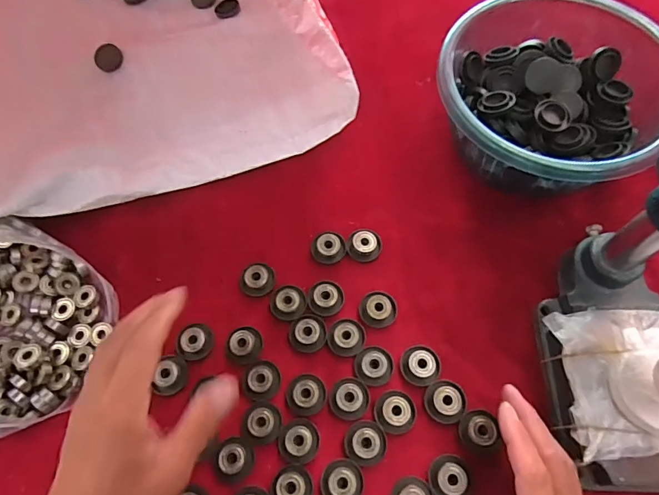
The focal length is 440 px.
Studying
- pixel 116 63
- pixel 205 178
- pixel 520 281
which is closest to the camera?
pixel 520 281

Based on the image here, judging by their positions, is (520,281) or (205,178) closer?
(520,281)

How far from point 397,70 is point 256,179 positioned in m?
0.224

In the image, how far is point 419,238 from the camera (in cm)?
42.2

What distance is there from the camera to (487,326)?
0.386m

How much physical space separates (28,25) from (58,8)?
47 millimetres

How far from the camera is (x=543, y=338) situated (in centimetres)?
37.6

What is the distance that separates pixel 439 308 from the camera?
39.6 centimetres

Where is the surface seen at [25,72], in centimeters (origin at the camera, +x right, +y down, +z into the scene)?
(-37.3, -21.5, 54.2)

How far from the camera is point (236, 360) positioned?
0.382 metres

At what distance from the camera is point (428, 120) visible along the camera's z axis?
0.474 meters

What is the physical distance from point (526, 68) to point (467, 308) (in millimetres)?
249

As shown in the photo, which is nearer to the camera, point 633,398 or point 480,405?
point 633,398

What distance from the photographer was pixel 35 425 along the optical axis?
367 millimetres

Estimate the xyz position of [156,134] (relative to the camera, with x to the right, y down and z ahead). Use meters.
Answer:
(-0.187, -0.122, 0.478)

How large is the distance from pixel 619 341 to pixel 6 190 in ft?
1.837

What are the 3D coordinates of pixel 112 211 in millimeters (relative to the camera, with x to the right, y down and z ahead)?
(-221, -37, 449)

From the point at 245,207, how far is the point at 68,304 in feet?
0.615

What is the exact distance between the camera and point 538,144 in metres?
0.426

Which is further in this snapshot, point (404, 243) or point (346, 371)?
point (404, 243)

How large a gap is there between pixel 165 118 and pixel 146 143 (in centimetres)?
4.0

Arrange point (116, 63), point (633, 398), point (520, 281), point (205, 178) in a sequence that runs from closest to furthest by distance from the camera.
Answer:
point (633, 398)
point (520, 281)
point (205, 178)
point (116, 63)

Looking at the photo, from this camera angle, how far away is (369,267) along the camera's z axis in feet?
1.372
